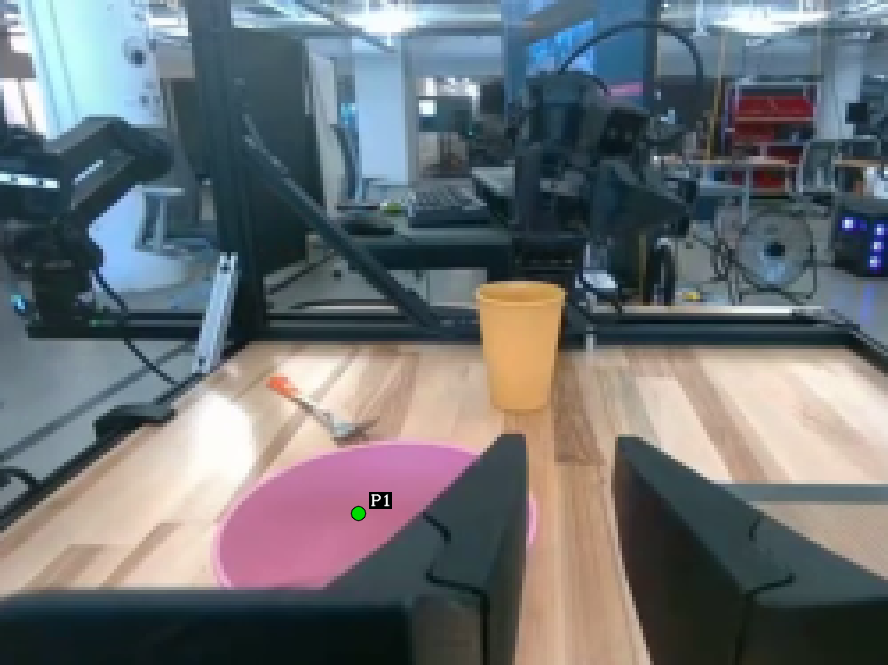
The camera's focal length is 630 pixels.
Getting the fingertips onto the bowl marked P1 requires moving 10.0 centimeters left, 15.9 centimeters down and 21.4 centimeters forward.
